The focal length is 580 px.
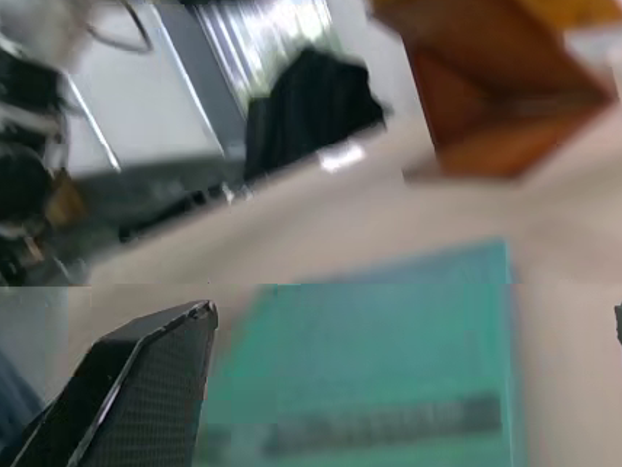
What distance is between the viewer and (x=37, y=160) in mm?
474

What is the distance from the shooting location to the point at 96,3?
0.458 meters

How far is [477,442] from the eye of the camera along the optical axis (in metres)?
0.211

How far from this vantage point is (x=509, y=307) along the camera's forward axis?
285mm

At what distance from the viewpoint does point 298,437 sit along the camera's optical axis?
0.257 meters

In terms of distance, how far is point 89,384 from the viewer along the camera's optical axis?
7.1 centimetres

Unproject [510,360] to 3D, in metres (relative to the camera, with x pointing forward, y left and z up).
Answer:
(0.248, -0.090, -0.057)

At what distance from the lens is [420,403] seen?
24.4 centimetres

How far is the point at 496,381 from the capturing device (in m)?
0.237

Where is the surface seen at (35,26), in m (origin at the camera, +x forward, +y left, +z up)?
(0.450, 0.203, 0.153)

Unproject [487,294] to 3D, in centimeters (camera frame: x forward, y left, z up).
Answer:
(29.6, -9.3, -3.2)

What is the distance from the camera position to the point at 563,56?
50.0 cm

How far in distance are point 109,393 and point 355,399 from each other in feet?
0.685

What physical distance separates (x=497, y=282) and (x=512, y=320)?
27 mm
